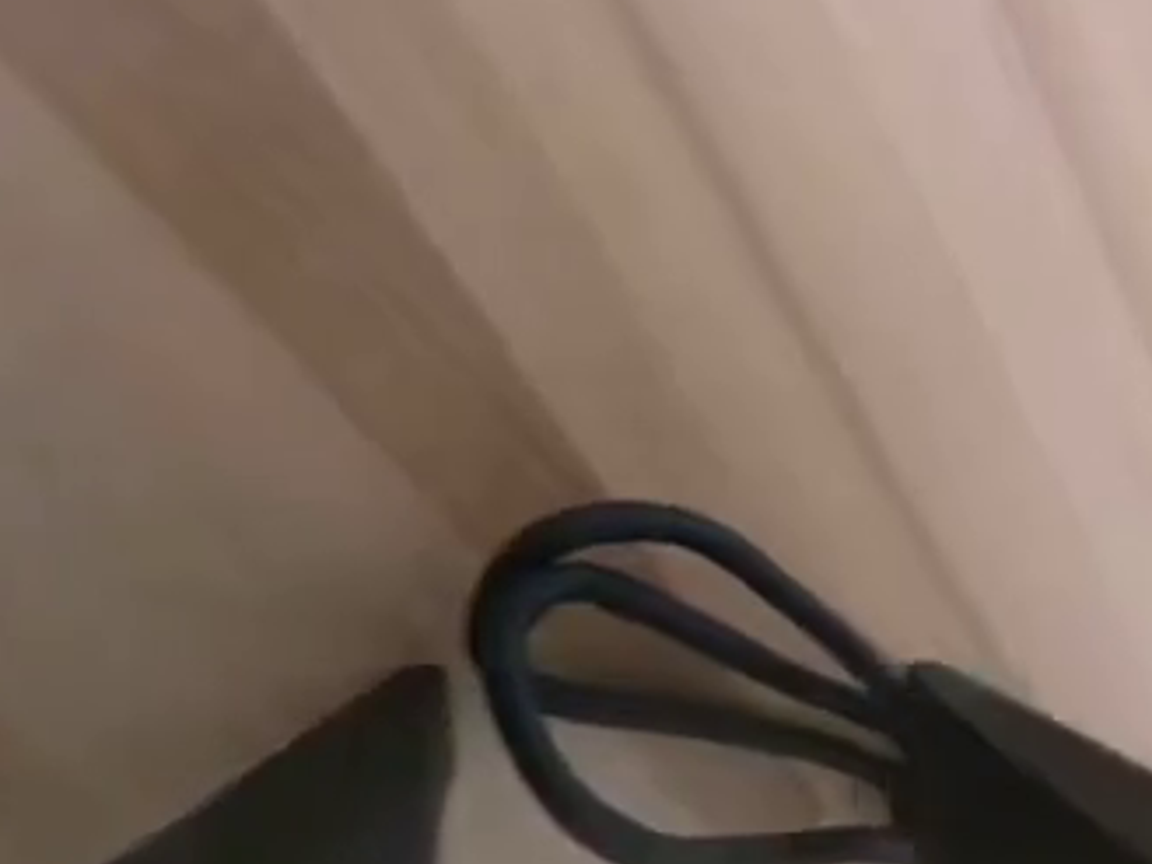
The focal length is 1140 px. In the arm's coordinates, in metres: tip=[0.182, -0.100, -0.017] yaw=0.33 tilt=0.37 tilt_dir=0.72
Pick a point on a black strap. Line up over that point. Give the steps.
Black strap: pixel (533, 582)
Going straight down, the gripper lands at: (667, 699)
Error right in the image ≈ -0.013 m
Error up in the image ≈ 0.013 m
Image right, in the arm's axes = (cos(yaw), sin(yaw)) = (cos(0.33), sin(0.33)) = (0.946, 0.324)
Image up, in the arm's axes = (-sin(yaw), cos(yaw)) = (-0.324, 0.946)
Move = error right * image right + error up * image up = -0.013 * (0.946, 0.324) + 0.013 * (-0.324, 0.946) = (-0.017, 0.008) m
New position = tip + move = (0.182, -0.100) + (-0.017, 0.008) = (0.165, -0.092) m
Length of the move = sqrt((-0.017)^2 + 0.008^2) = 0.019 m
Lined up to begin with (within 0.02 m)? 0.019 < 0.02, so yes
